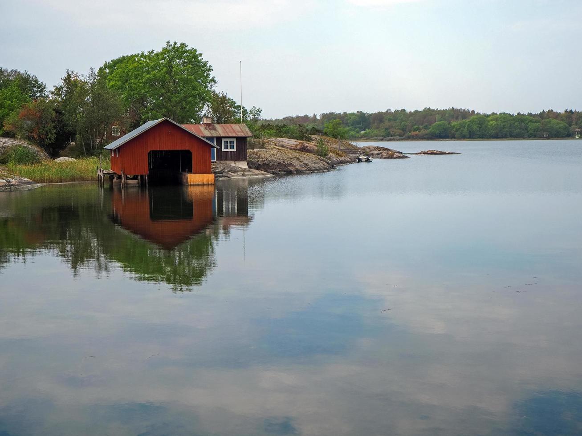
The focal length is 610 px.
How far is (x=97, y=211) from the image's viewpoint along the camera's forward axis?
104ft

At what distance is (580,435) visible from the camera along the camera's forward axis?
8.33 m

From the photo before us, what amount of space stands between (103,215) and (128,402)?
22220 millimetres

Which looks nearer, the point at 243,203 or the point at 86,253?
the point at 86,253

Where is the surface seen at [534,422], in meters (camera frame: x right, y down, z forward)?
(3.48, 2.93, 8.72)

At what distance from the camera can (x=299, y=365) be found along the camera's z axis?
10695 millimetres

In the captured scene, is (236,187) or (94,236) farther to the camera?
(236,187)

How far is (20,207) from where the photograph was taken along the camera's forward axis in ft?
111

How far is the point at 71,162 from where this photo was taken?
184 ft

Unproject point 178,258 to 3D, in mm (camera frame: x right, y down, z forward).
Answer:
(-3615, 1293, 19547)

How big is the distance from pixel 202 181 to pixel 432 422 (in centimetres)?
4344

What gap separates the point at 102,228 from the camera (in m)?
26.2

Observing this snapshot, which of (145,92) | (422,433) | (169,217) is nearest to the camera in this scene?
(422,433)

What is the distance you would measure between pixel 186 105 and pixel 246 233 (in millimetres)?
53126

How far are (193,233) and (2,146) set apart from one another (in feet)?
131

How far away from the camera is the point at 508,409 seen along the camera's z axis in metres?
9.08

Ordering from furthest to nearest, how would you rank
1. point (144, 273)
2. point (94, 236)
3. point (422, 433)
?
point (94, 236) > point (144, 273) > point (422, 433)

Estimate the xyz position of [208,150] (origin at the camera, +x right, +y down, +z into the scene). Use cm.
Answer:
(-679, -553, 4991)

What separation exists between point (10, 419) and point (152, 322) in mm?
4414

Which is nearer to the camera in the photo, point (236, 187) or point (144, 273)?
point (144, 273)

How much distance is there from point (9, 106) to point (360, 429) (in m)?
75.4

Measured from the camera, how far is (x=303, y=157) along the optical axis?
2916 inches

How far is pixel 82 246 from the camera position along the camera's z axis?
72.0 ft
